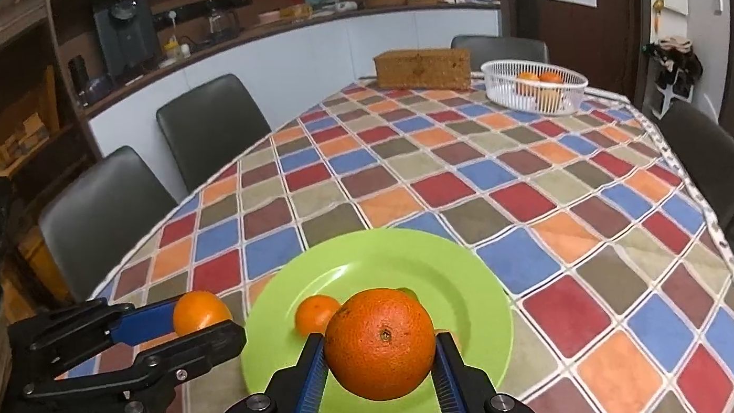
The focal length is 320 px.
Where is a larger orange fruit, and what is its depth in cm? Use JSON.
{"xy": [381, 336], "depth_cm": 10.4}
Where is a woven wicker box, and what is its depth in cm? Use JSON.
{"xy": [414, 69], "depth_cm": 74.6}
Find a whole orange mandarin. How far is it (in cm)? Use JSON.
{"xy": [198, 310], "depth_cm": 14.2}
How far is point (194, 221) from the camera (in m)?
0.45
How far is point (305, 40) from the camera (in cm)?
132.2
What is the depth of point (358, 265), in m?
0.31
